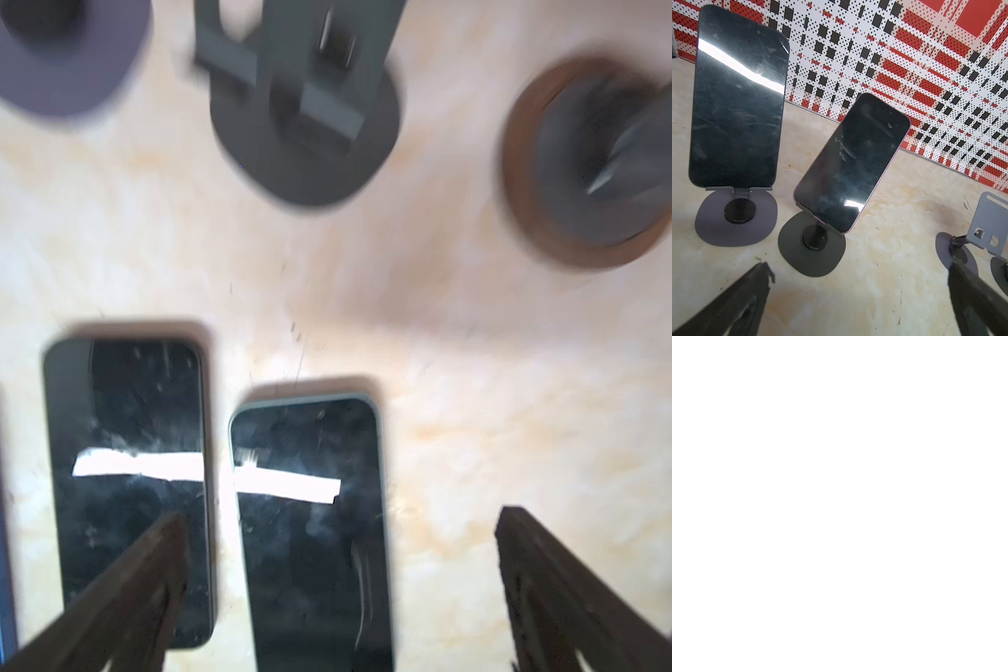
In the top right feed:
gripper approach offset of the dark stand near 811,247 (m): 0.11
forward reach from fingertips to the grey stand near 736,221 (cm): 11
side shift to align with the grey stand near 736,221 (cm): 14 left
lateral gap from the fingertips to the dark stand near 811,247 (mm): 56 left
